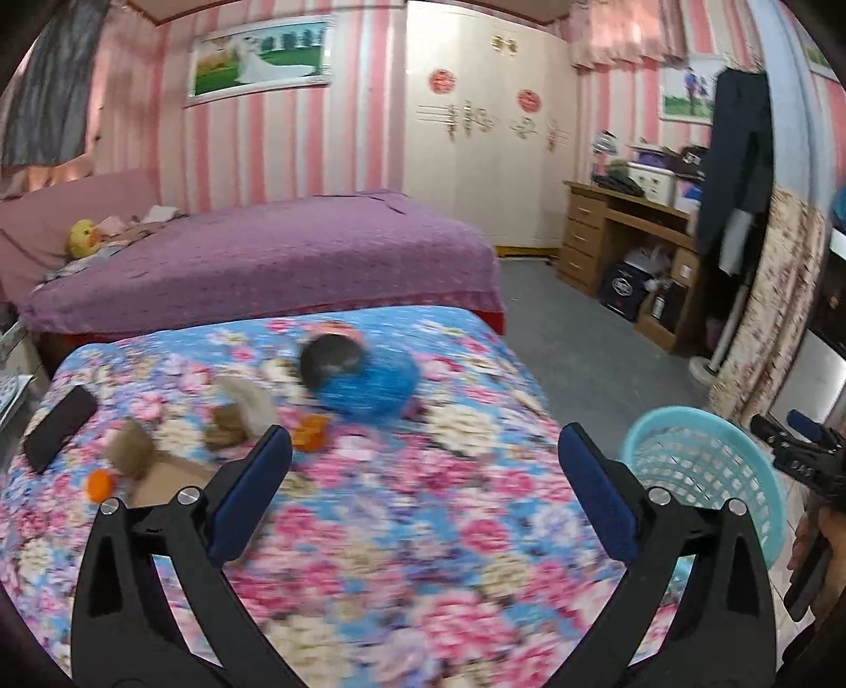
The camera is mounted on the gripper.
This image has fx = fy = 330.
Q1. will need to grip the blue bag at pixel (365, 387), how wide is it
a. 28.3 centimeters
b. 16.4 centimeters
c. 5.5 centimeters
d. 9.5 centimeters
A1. c

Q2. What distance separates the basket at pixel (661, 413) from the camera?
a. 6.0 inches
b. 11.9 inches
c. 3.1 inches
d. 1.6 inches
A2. b

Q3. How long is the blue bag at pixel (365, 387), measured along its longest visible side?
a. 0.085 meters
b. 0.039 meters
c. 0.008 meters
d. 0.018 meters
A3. a

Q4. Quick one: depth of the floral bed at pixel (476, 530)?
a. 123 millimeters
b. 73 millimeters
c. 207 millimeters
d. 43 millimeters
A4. c

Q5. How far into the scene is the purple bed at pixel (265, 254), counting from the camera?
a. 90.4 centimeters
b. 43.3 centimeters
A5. a

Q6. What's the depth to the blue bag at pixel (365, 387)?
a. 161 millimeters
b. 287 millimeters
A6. b

